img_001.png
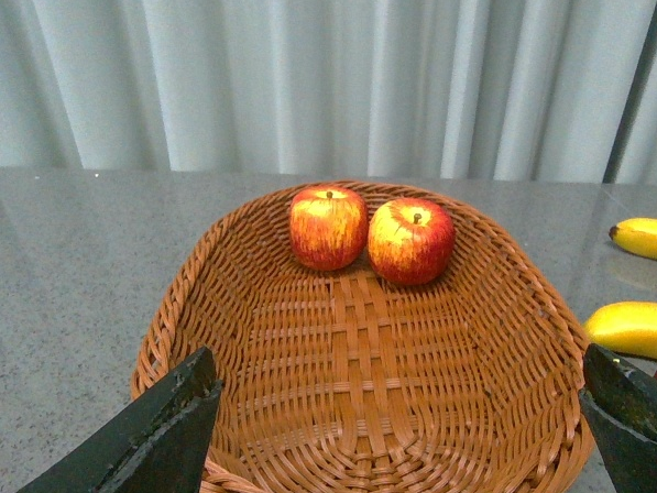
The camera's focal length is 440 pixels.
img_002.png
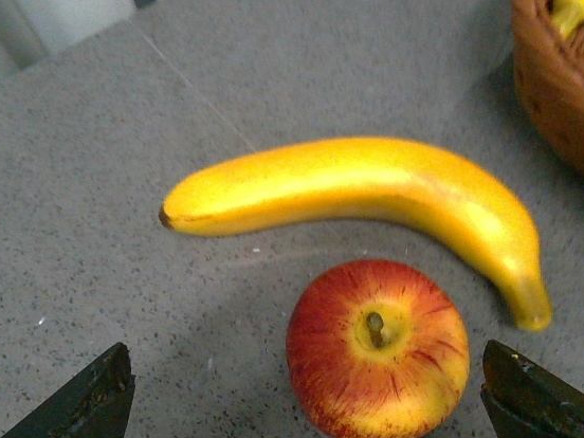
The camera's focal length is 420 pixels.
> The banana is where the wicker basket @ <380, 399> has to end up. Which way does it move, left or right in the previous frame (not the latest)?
right
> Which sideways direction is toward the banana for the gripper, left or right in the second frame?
right
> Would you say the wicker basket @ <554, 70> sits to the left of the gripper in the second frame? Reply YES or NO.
NO
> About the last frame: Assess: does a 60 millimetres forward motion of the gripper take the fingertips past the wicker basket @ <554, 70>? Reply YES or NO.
NO
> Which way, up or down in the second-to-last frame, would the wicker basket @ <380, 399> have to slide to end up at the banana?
up
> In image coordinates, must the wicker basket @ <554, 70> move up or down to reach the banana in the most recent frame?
down
